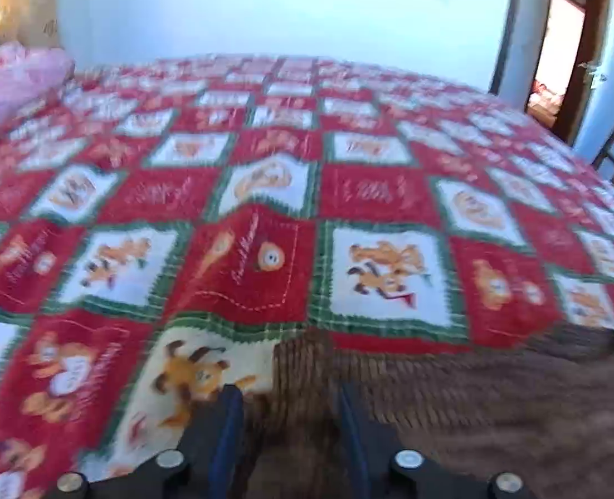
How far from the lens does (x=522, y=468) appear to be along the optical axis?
0.354ft

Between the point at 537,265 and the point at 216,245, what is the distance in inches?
9.32

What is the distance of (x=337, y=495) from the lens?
0.10 m

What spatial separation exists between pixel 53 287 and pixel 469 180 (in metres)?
0.37

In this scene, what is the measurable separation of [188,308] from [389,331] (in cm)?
10.1

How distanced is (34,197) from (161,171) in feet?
0.44

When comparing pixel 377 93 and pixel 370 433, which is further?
pixel 377 93

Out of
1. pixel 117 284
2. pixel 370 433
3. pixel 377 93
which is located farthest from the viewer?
pixel 377 93

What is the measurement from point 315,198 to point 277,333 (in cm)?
11.7

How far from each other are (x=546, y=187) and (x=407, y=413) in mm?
384

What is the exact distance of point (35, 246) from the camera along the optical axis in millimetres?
197

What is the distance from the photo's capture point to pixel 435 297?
183 mm

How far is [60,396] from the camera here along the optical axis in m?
0.12

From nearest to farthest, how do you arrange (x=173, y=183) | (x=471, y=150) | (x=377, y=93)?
(x=173, y=183) < (x=471, y=150) < (x=377, y=93)

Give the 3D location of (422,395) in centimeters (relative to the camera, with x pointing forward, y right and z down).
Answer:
(13.5, 5.3, 6.4)

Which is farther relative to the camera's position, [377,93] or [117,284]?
[377,93]

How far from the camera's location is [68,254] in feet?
0.64

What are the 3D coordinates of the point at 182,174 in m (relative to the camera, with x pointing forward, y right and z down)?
(0.263, -0.101, -0.064)

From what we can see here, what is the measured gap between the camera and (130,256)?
19.5 centimetres

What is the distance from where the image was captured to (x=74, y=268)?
18.5cm

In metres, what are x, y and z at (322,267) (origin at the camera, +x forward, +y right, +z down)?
(0.192, 0.009, 0.010)

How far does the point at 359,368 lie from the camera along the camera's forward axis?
14.5cm

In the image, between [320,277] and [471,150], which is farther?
[471,150]
